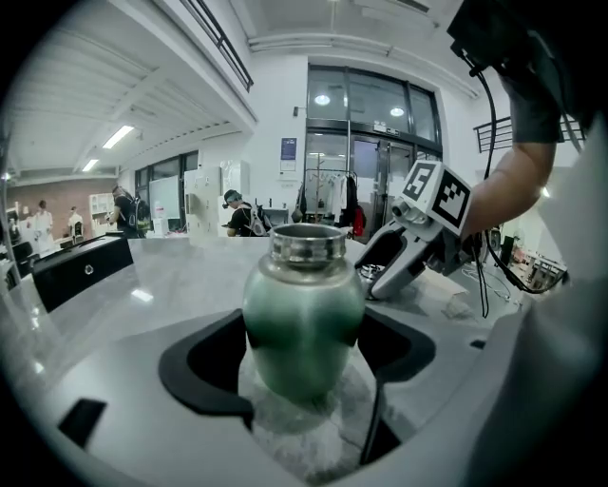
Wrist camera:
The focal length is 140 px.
the surface at [217, 216]-the rounded green metal travel cup near [304, 319] closer to camera: The rounded green metal travel cup near [304, 319].
depth at the surface at [285, 278]: 0.08 metres.
farther from camera (the surface at [341, 181] vs the surface at [274, 310]): The surface at [341, 181].
